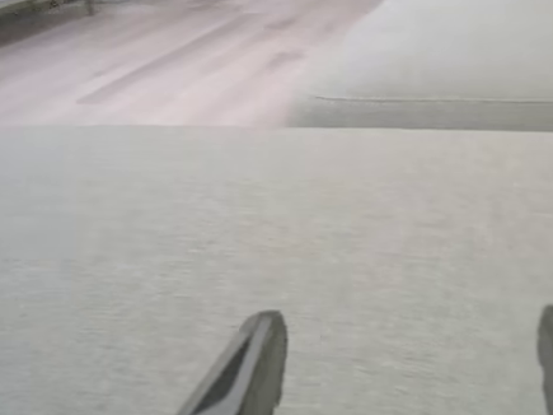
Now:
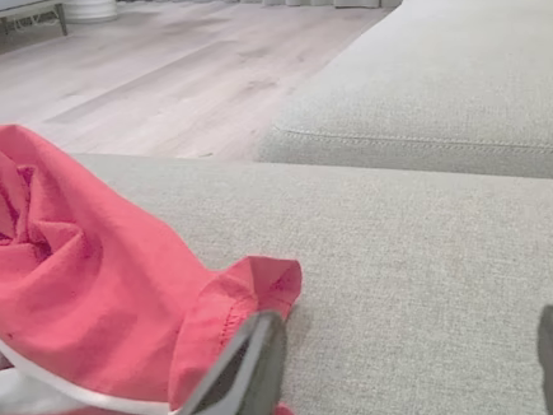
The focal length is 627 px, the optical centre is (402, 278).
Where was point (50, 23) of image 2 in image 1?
[76, 3]
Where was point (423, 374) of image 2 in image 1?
[470, 334]
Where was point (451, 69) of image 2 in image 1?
[483, 25]
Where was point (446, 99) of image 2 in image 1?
[479, 57]
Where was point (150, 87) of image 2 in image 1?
[177, 63]
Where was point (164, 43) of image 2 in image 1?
[189, 19]
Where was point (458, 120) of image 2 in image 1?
[491, 77]
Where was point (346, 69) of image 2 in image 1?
[373, 31]
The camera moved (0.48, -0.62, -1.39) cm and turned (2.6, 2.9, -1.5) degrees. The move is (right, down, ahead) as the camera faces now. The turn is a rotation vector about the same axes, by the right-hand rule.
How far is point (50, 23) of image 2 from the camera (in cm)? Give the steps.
In image 1: (76, 3)
Lens distortion: small
Corrected for the turn = (76, 3) rotated by (-2.6, -2.9, 1.5) degrees = (48, 20)
Disparity in y = 20 - 23 = -3 px, too small to triangulate
Depth ~ 320.2 cm
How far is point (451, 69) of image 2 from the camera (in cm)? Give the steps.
In image 1: (483, 25)
Lens distortion: small
Corrected for the turn = (483, 25) rotated by (-2.6, -2.9, 1.5) degrees = (456, 61)
Disparity in y = 61 - 69 = -8 px, too small to triangulate
Depth ~ 78.8 cm
